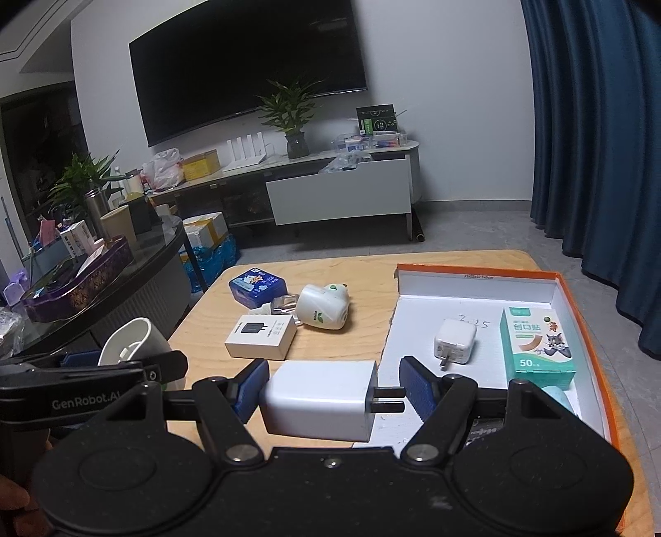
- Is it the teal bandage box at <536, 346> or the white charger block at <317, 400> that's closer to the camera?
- The white charger block sits closer.
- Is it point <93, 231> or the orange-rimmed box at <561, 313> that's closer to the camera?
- The orange-rimmed box at <561, 313> sits closer.
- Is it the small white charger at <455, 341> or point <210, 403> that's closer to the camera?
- Point <210, 403> sits closer.
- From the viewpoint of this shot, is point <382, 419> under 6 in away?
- no
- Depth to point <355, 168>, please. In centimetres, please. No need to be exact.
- About 116 cm from the camera.
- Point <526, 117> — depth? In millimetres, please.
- That's 1210 mm.
